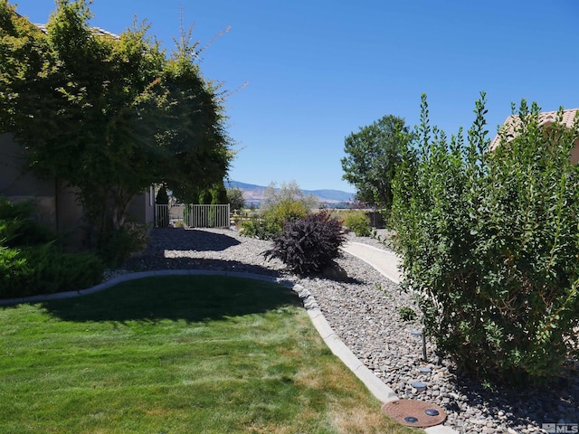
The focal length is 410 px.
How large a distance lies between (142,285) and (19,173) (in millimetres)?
4286

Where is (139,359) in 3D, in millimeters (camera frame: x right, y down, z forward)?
(-1649, 1569, 4520)

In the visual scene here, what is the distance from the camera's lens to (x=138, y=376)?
4086mm

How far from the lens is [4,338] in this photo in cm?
496

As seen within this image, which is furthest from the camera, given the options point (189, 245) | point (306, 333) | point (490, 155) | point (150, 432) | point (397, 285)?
point (189, 245)

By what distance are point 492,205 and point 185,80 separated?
7.61 meters

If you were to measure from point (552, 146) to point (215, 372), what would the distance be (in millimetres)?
3943

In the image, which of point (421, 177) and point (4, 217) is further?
point (4, 217)

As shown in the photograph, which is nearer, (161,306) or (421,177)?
(421,177)

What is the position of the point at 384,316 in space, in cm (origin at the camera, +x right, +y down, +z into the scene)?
(151, 159, 654)

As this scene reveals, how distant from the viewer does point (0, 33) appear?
8578mm

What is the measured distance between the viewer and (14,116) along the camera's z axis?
310 inches

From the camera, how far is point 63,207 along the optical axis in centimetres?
1031

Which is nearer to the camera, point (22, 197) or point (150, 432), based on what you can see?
point (150, 432)

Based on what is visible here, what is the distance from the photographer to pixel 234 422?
3.38 meters

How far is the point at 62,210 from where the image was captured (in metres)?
10.3

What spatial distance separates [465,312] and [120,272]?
24.0 feet

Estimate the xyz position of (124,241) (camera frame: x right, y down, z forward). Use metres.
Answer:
(-3.83, 0.58, 9.52)

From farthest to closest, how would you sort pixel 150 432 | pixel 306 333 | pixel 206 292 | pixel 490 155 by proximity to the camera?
pixel 206 292 → pixel 306 333 → pixel 490 155 → pixel 150 432

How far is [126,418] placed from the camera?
3.37 meters

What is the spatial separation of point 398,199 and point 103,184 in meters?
7.29

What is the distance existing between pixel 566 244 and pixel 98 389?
421cm

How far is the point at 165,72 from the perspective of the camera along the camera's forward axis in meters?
9.07
